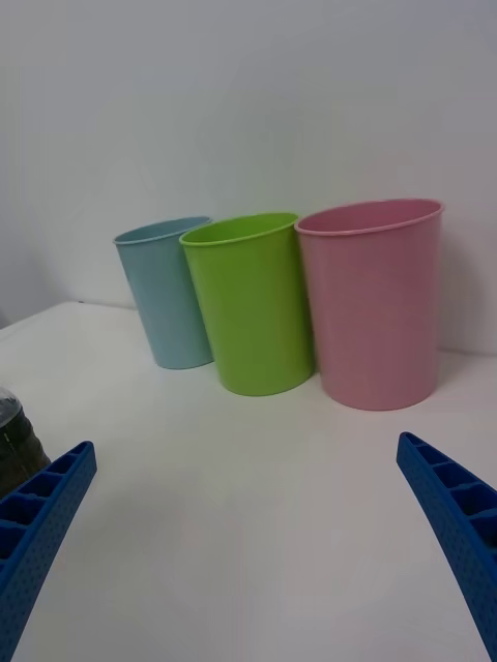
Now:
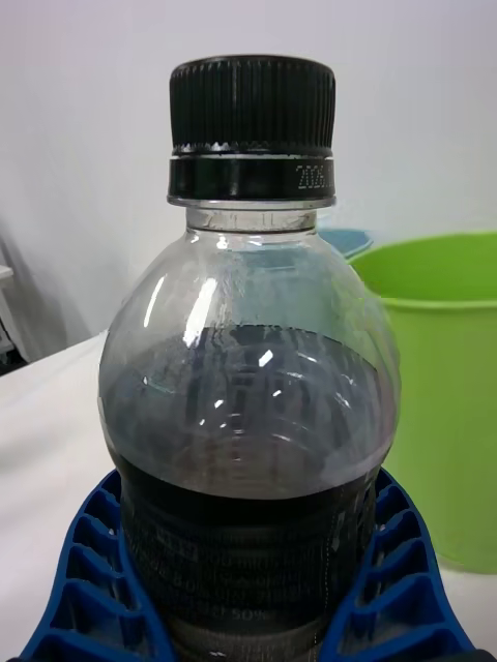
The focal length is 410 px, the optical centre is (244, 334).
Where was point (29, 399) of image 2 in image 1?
out of view
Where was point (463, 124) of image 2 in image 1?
[256, 151]
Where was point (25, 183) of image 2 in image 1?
out of view
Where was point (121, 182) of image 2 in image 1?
[39, 187]
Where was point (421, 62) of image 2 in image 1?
[231, 115]
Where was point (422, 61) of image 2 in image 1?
[231, 115]
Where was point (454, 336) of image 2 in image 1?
[225, 256]
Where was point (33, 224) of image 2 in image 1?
out of view
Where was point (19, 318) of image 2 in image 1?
out of view
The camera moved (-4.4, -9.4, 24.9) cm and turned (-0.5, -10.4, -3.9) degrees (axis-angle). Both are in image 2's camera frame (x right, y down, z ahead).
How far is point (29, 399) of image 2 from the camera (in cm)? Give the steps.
Match in image 1: out of view, so can't triangulate
Depth by eye ~ 72.2 cm
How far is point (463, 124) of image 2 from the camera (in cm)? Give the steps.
Match in image 1: (256, 151)
Lens distortion: small
With the camera's turn undone = (256, 151) rotated by (0.5, 10.4, 3.9) degrees = (345, 146)
Shift in x = 345 - 463 = -118 px
Pixels from centre = 345 - 244 = 101 px
Depth = (focal length * move right - pixels from centre * move ahead) / shift = (410 * (-4.4) - 101 * 24.9) / (-118) = (-1804 - 2514.9) / (-118) = -4318.9 / (-118) = 36.6 cm
